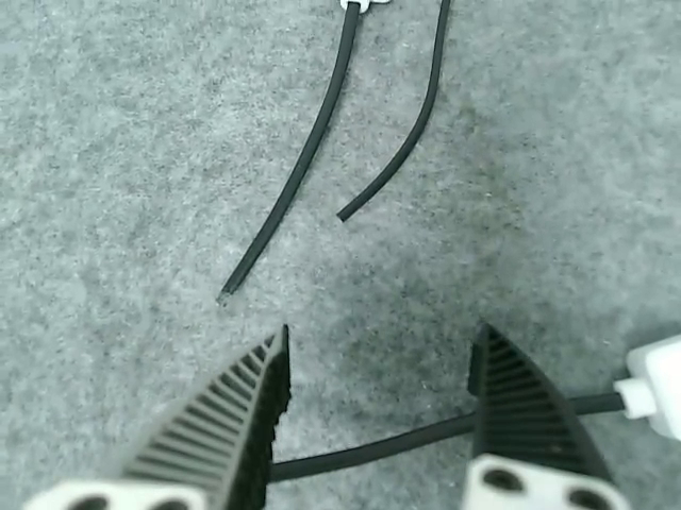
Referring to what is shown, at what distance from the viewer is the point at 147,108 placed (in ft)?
0.533

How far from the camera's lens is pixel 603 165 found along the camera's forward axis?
0.157 metres

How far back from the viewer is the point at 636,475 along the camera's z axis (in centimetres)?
14.7

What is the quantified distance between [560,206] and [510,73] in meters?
0.046

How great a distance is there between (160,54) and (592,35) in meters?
0.142

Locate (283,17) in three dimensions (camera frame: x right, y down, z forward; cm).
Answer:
(-1.6, -7.9, 16.3)

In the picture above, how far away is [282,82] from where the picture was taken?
16.2cm

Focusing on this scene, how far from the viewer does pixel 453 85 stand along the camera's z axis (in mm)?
156

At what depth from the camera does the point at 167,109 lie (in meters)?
0.163

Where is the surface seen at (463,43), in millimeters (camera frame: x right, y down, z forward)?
(43, -68, 158)

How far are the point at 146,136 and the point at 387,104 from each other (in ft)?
0.267

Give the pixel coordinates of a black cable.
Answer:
(372, 446)

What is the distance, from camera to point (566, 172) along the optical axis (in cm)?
15.7

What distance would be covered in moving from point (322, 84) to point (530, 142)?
71 millimetres

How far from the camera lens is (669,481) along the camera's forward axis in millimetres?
147
